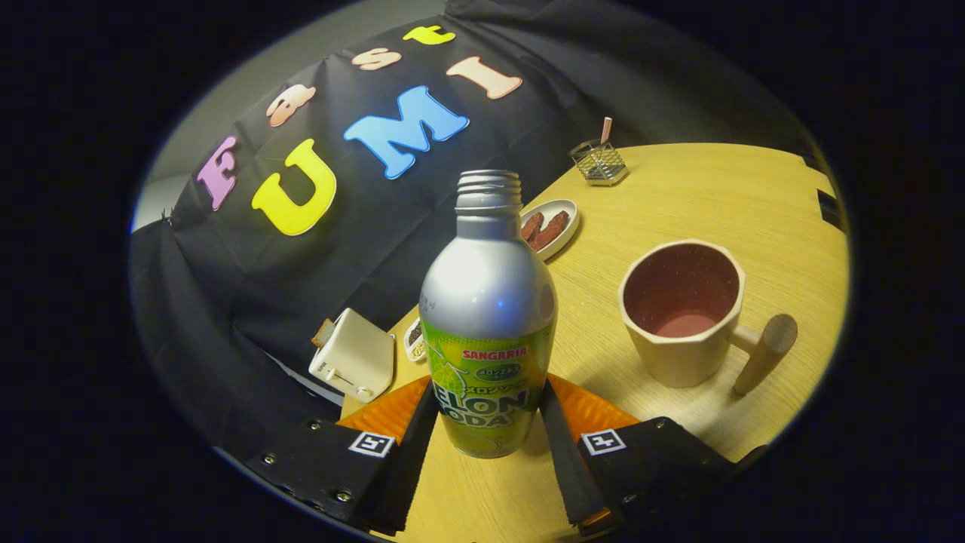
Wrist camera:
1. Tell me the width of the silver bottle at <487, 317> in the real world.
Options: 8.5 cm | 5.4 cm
5.4 cm
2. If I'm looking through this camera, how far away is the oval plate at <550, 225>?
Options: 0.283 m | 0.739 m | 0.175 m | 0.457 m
0.457 m
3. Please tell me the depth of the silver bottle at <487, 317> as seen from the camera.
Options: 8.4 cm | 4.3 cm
8.4 cm
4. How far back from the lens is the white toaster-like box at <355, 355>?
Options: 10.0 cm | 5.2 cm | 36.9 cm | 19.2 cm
36.9 cm
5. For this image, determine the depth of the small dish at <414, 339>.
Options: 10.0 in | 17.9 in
17.9 in
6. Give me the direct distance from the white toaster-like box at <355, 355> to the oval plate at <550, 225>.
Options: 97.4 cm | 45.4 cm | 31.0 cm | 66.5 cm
45.4 cm
